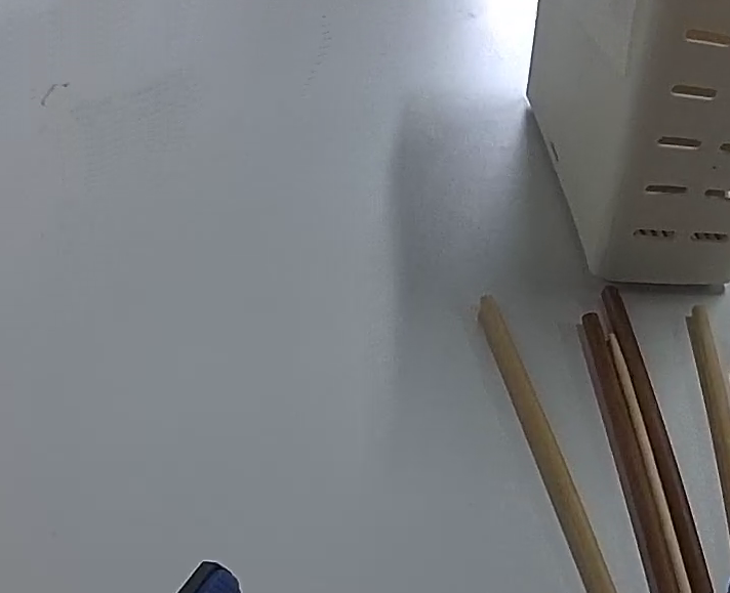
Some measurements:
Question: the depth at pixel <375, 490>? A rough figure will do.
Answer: 19 cm

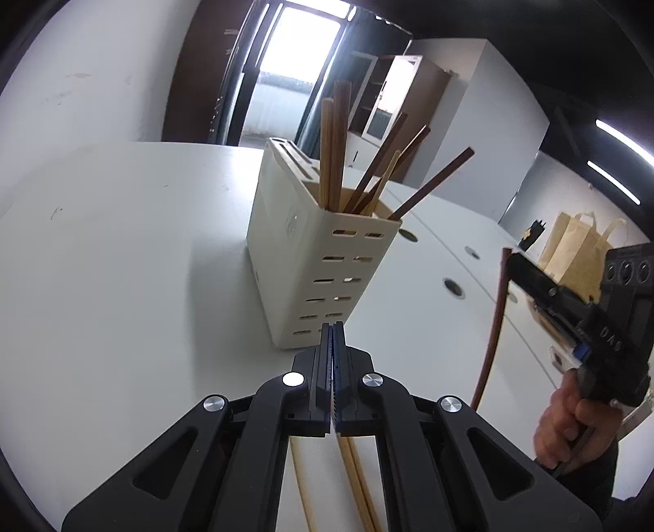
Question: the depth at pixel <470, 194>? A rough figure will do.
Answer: 239 cm

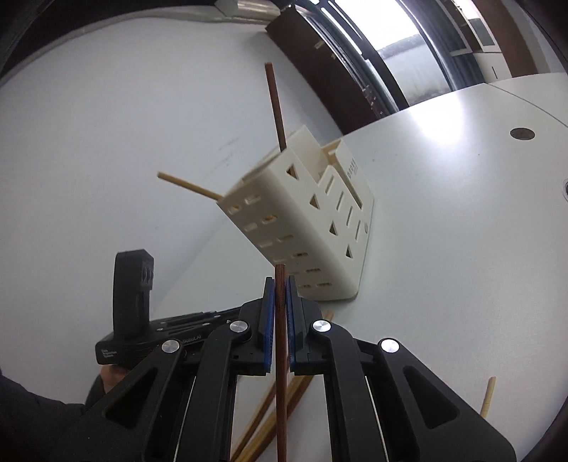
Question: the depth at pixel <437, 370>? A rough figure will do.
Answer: 11 cm

